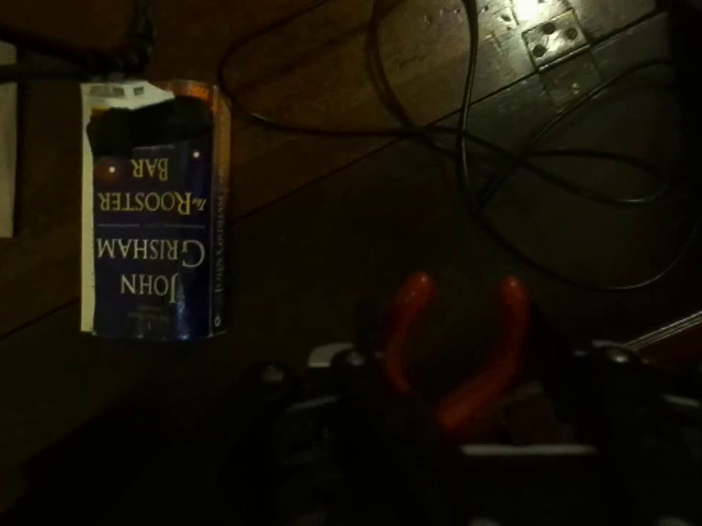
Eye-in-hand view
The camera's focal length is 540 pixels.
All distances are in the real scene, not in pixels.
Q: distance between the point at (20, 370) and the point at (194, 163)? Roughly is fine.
10 inches

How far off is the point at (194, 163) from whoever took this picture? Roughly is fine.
16 inches

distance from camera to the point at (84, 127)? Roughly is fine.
16 inches

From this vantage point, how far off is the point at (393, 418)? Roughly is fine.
4 inches

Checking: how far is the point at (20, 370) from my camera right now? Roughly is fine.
18 inches

